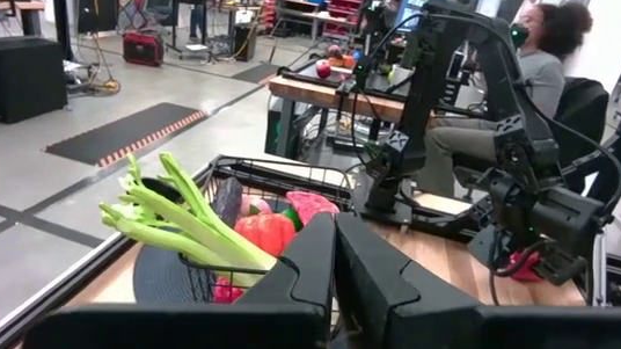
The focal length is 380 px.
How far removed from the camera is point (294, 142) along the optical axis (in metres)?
2.239

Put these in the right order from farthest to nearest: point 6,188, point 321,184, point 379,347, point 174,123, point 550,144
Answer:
1. point 174,123
2. point 6,188
3. point 321,184
4. point 550,144
5. point 379,347

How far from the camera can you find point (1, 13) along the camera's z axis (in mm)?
3097

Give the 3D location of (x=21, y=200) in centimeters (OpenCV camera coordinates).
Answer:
(-159.3, 14.1, 202.3)

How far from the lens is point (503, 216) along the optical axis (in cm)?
59.5

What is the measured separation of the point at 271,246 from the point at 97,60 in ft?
16.205

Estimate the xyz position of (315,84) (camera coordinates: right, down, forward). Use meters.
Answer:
(0.025, -0.448, 1.851)

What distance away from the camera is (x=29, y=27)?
325.2cm

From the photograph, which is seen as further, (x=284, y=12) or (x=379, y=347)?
(x=284, y=12)

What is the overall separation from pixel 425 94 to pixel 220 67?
5166 mm

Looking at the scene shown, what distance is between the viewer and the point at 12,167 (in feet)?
7.537

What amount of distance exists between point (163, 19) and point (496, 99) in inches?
227.95

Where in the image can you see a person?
(534, 58)

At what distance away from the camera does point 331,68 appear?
6.547 ft

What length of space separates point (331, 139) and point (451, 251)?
6.951ft

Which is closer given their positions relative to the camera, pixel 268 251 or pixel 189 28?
pixel 268 251

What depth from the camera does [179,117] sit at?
350.0 cm

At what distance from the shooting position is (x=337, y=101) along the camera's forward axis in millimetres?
1713
